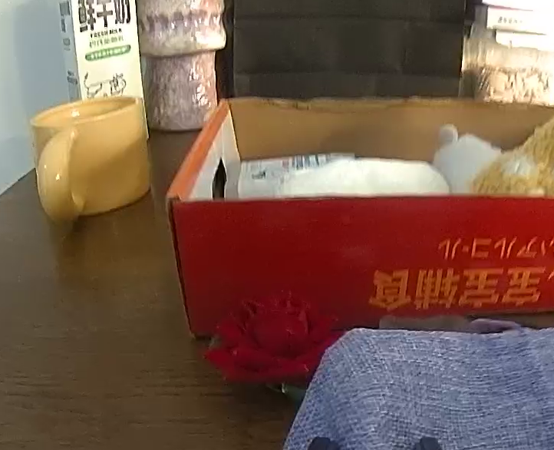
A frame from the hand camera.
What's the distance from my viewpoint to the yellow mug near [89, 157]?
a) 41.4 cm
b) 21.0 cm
a

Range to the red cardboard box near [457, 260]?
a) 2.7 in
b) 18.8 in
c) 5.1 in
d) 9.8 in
d

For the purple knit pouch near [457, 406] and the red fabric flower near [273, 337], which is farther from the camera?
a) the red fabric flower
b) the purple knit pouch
a

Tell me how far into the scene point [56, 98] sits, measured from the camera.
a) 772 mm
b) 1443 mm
a

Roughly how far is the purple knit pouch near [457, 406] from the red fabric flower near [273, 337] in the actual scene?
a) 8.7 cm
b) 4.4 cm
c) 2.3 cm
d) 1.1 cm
a

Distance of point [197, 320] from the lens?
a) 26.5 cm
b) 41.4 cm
a

